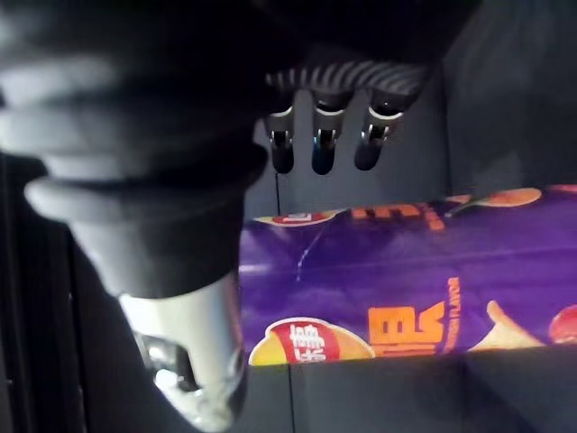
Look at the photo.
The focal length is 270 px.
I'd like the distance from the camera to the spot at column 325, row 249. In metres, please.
About 0.085 metres.
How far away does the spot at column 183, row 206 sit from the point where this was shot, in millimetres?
About 51 millimetres.
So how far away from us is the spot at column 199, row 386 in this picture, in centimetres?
About 7.2 centimetres.
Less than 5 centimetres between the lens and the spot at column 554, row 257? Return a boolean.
False
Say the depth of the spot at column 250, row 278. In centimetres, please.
About 8.3 centimetres.
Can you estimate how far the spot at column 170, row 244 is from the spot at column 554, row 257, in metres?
About 0.098 metres.
